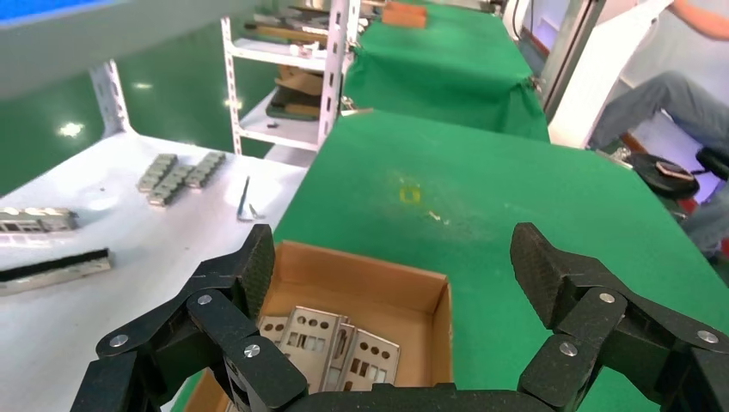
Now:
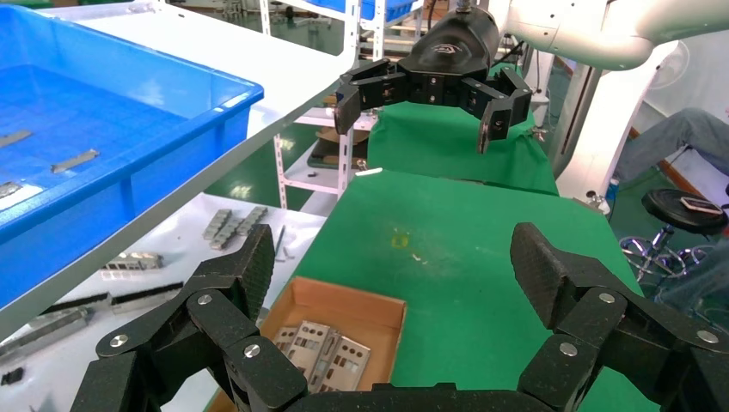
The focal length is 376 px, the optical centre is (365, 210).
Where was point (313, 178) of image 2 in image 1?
[274, 129]
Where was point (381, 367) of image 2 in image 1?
[417, 372]
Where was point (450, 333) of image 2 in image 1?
[499, 317]
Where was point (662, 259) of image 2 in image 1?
hidden
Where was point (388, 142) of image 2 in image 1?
[368, 86]
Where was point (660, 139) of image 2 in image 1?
[638, 104]
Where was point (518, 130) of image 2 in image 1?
[516, 78]
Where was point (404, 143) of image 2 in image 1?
[385, 89]
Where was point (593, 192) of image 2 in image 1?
hidden
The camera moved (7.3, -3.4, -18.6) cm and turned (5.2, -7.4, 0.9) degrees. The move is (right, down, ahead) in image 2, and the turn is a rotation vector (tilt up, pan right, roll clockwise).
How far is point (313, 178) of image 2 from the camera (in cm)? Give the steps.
In image 1: (274, 129)
Lens distortion: small
Corrected for the turn = (274, 129) rotated by (-5.2, 7.4, -0.9) degrees = (324, 167)
Shift in x = 324 - 313 = 11 px
Pixels from centre = 324 - 365 = -41 px
Depth = (focal length * move right - pixels from centre * move ahead) / shift = (376 * 7.3 - (-41) * (-18.6)) / 11 = (2744.8 - 762.6) / 11 = 1982.2 / 11 = 180.2 cm
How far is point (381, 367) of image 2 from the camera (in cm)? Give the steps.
In image 1: (417, 372)
Lens distortion: small
Corrected for the turn = (417, 372) rotated by (-5.2, 7.4, -0.9) degrees = (474, 418)
Shift in x = 474 - 381 = 93 px
Pixels from centre = 474 - 365 = 109 px
Depth = (focal length * move right - pixels from centre * move ahead) / shift = (376 * 7.3 - 109 * (-18.6)) / 93 = (2744.8 - (-2027.4)) / 93 = 4772.2 / 93 = 51.3 cm
